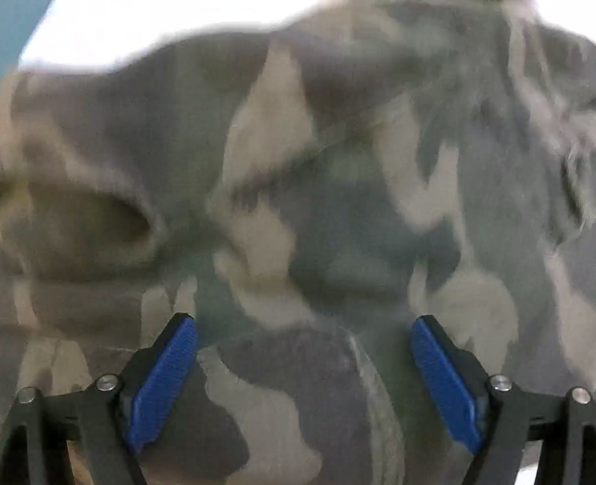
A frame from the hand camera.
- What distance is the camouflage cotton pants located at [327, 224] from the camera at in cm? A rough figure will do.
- Close to 12 centimetres.
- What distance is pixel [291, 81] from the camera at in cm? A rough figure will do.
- Close to 13 centimetres.
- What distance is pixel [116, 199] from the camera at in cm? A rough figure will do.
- Close to 12 centimetres.
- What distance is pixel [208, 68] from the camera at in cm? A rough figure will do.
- Close to 13 centimetres.
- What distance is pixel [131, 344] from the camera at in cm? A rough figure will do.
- Close to 11 centimetres.
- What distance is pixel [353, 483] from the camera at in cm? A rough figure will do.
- Close to 9 centimetres.
